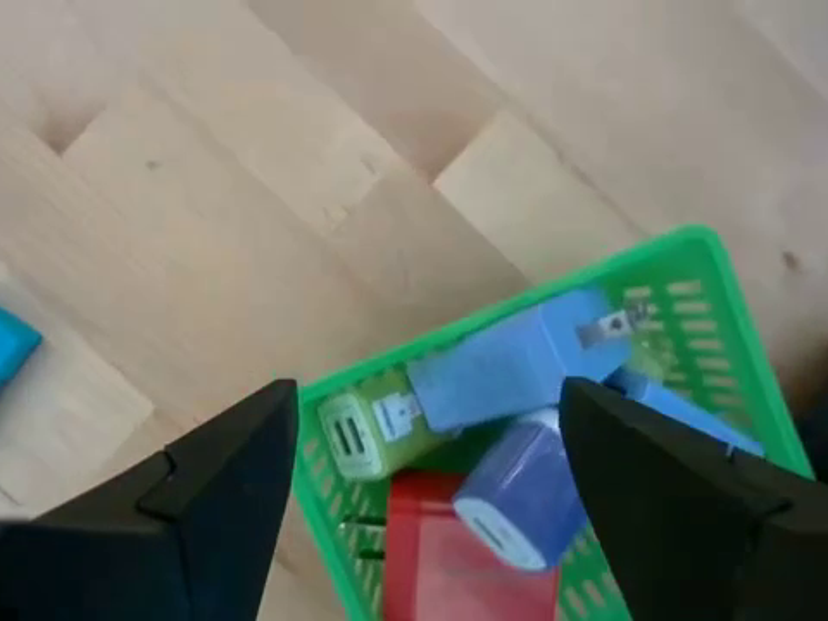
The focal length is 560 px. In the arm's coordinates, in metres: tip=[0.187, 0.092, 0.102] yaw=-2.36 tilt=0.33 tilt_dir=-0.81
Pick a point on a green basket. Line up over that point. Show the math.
Green basket: pixel (697, 283)
Spot straight below the gripper: (416, 361)
Error right in the picture ≈ 0.093 m
Error up in the picture ≈ 0.025 m
Picture right, in the arm's axes = (cos(yaw), sin(yaw)) = (cos(-2.36), sin(-2.36)) = (-0.710, -0.704)
Picture up, in the arm's axes = (-sin(yaw), cos(yaw)) = (0.704, -0.710)
Move = error right × picture right + error up × picture up = 0.093 × (-0.710, -0.704) + 0.025 × (0.704, -0.710) = (-0.048, -0.083) m
New position = tip + move = (0.187, 0.092) + (-0.048, -0.083) = (0.139, 0.009) m
Distance to move = √((-0.048)² + (-0.083)²) = 0.096 m
Lined up to begin with (within 0.02 m)? 0.096 ≥ 0.02, so no
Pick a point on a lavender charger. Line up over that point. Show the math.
Lavender charger: pixel (514, 373)
Spot straight below the gripper: (416, 361)
Error right in the picture ≈ 0.027 m
Error up in the picture ≈ -0.001 m
Picture right, in the arm's axes = (cos(yaw), sin(yaw)) = (cos(-2.36), sin(-2.36)) = (-0.710, -0.704)
Picture up, in the arm's axes = (-sin(yaw), cos(yaw)) = (0.704, -0.710)
Move = error right × picture right + error up × picture up = 0.027 × (-0.710, -0.704) + (-0.001) × (0.704, -0.710) = (-0.020, -0.018) m
New position = tip + move = (0.187, 0.092) + (-0.020, -0.018) = (0.167, 0.074) m
Distance to move = √((-0.020)² + (-0.018)²) = 0.027 m
Lined up to begin with (within 0.02 m)? 0.027 ≥ 0.02, so no
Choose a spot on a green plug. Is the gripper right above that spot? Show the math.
Green plug: pixel (351, 439)
Spot straight below the gripper: (416, 361)
Error right in the picture ≈ -0.021 m
Error up in the picture ≈ -0.026 m
Picture right, in the arm's axes = (cos(yaw), sin(yaw)) = (cos(-2.36), sin(-2.36)) = (-0.710, -0.704)
Picture up, in the arm's axes = (-sin(yaw), cos(yaw)) = (0.704, -0.710)
Move = error right × picture right + error up × picture up = -0.021 × (-0.710, -0.704) + (-0.026) × (0.704, -0.710) = (-0.003, 0.033) m
New position = tip + move = (0.187, 0.092) + (-0.003, 0.033) = (0.184, 0.125) m
Distance to move = √((-0.003)² + 0.033²) = 0.033 m
Lined up (within 0.02 m)? 0.033 ≥ 0.02, so no
